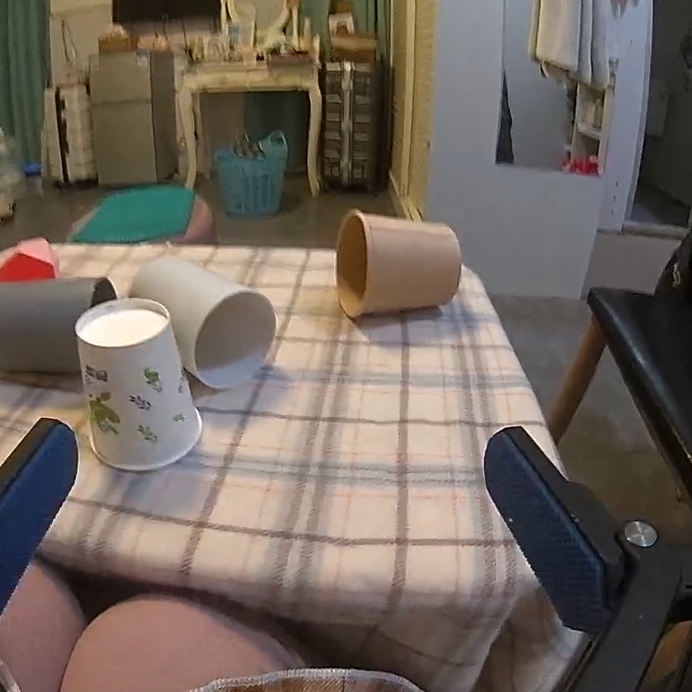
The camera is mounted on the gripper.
If the brown cup at [392, 263] were picked up and set down at the grey cup at [26, 324], it would have traveled across the image to the left.
camera-frame move from the red house-shaped block at [35, 260] to the brown cup at [392, 263]: 0.306 m right, 0.005 m down and 0.023 m back
To reach the grey cup at [26, 324], the paper cup at [145, 421] would have to move horizontally in the image, toward the left.
